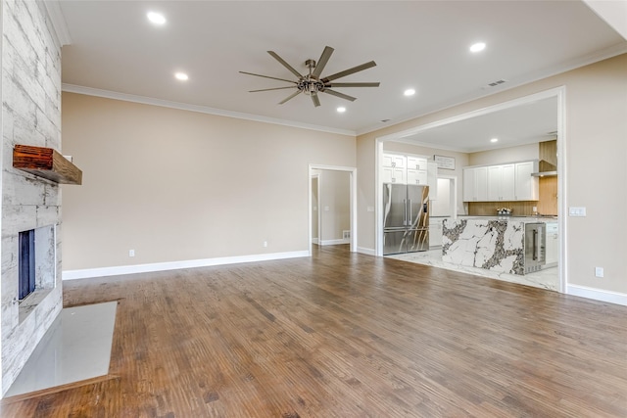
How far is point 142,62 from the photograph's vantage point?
3.90 meters

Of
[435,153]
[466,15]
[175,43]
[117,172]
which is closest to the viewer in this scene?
[466,15]

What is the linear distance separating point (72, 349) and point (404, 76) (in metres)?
4.99

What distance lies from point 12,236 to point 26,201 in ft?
1.35

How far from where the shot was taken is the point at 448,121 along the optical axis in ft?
18.1

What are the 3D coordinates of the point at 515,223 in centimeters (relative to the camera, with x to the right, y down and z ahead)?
(353, 26, 508)

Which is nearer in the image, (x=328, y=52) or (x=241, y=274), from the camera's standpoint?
(x=328, y=52)

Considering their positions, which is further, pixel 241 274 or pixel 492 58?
pixel 241 274

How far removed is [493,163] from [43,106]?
10059mm

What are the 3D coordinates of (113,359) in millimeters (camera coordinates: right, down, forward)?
(-1567, 1180, 2277)

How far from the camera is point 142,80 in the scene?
4473mm

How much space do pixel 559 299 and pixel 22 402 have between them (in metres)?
5.32

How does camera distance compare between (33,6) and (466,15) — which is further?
(466,15)

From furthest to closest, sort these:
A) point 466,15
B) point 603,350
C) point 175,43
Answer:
point 175,43, point 466,15, point 603,350

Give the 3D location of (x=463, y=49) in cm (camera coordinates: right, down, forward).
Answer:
(184, -195, 356)

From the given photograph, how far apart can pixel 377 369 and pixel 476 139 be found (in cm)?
758

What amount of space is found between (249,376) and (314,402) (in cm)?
54

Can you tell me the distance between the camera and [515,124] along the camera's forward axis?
644cm

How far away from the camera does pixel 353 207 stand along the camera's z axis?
7.73 metres

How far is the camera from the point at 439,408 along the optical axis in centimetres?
171

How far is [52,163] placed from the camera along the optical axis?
2.10 m

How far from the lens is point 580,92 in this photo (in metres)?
3.80

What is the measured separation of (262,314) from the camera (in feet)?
10.6
